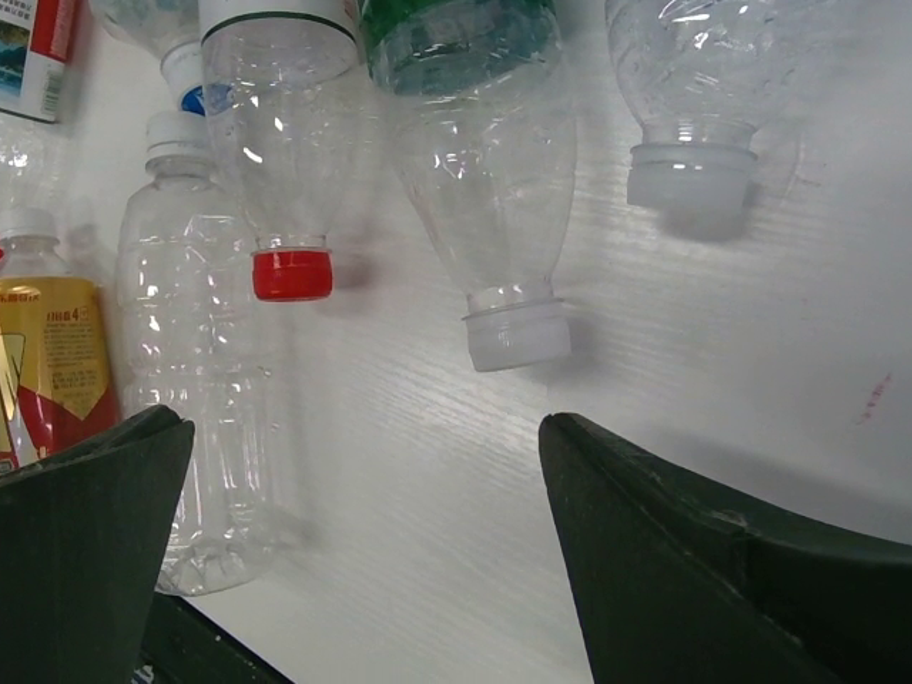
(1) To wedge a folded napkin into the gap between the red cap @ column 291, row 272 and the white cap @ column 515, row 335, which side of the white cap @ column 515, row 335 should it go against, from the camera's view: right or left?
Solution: left
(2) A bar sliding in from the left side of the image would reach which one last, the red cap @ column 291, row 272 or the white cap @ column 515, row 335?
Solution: the white cap
